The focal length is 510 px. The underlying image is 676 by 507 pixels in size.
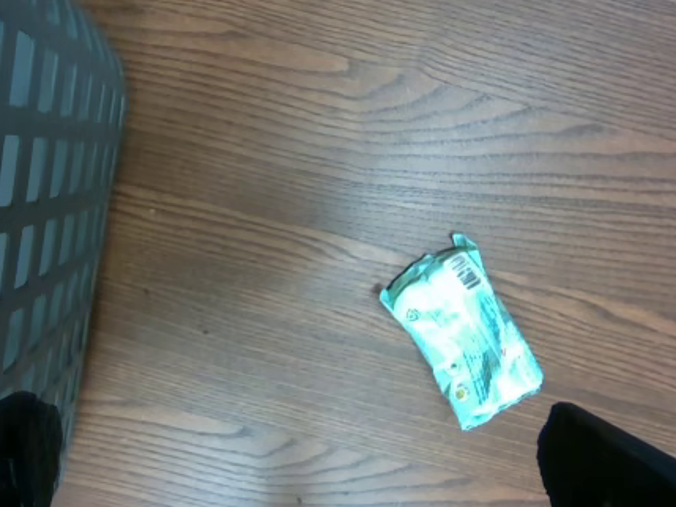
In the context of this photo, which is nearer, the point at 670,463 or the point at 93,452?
the point at 670,463

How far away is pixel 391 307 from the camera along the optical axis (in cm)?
36.7

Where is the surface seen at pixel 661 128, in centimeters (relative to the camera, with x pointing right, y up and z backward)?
(22.9, 9.0, -38.1)

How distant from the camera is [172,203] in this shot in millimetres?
364

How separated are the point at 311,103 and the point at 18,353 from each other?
24.2 centimetres

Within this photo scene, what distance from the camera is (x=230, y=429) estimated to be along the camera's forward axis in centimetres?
39.4

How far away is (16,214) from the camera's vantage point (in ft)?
0.610

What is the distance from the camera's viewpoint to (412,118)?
367 millimetres

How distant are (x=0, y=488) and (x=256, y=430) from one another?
0.333 m

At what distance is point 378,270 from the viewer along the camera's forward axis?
15.05 inches

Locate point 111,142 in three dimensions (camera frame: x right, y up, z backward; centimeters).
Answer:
(-14.3, 7.0, -30.9)

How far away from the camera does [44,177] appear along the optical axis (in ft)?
0.677

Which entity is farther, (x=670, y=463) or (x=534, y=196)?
(x=534, y=196)

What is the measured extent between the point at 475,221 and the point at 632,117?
0.434 feet

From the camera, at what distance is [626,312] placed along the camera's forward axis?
401 millimetres

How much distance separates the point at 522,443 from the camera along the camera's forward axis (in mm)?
412

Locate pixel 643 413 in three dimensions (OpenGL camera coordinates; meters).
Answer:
(0.235, -0.123, -0.415)

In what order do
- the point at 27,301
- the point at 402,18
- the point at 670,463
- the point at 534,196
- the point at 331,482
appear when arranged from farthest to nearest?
the point at 331,482, the point at 534,196, the point at 402,18, the point at 27,301, the point at 670,463

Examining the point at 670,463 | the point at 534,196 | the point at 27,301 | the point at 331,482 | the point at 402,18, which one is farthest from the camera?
the point at 331,482

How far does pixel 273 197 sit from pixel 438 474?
0.828 ft

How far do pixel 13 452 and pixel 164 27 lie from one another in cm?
33.2

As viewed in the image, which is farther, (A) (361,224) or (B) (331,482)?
(B) (331,482)

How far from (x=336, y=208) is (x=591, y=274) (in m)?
0.196
